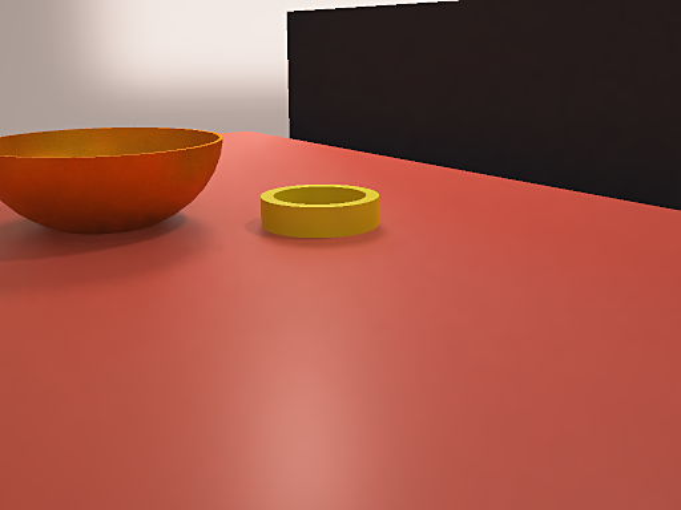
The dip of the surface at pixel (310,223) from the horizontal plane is 90 degrees.
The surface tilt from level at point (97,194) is 61 degrees.
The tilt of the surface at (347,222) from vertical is 0 degrees.
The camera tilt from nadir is 74 degrees.
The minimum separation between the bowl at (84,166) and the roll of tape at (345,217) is 4 cm.
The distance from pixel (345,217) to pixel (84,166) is 19 cm.
